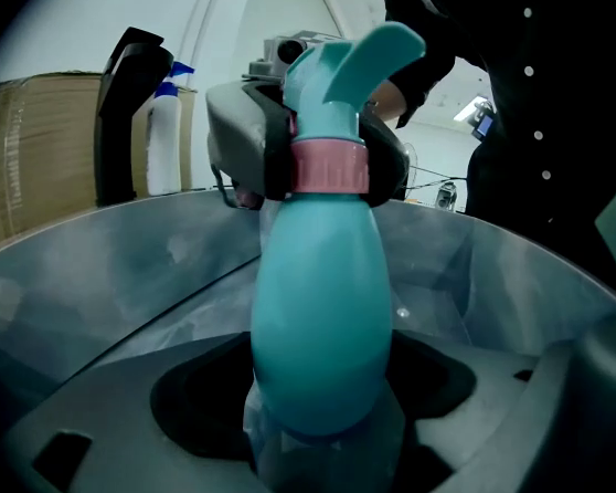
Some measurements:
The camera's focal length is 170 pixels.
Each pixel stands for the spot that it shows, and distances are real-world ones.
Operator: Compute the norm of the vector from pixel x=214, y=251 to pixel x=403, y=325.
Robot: about 0.275 meters
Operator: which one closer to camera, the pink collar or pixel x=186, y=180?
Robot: the pink collar
